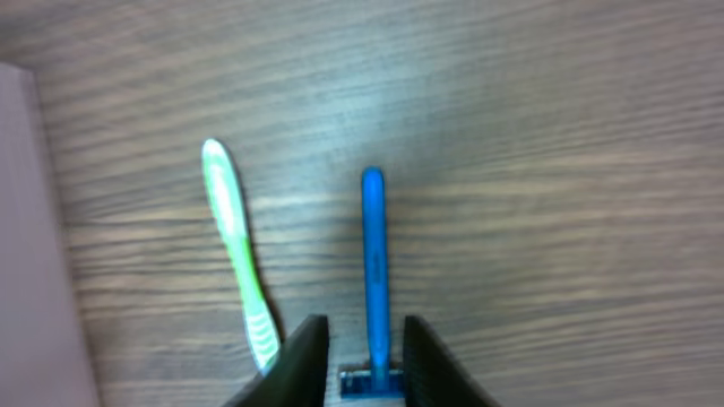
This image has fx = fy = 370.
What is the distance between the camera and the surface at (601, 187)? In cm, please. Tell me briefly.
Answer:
18 cm, roughly.
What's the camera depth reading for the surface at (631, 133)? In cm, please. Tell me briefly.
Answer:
Its depth is about 18 cm.
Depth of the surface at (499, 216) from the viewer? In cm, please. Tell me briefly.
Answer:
18 cm from the camera.
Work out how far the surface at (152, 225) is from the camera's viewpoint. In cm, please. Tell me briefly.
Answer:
It's roughly 18 cm from the lens.
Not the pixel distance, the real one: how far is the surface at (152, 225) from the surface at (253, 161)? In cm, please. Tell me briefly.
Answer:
My estimate is 6 cm.
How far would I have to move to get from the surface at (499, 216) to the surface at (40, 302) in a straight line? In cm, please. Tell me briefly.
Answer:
Roughly 22 cm in a straight line.
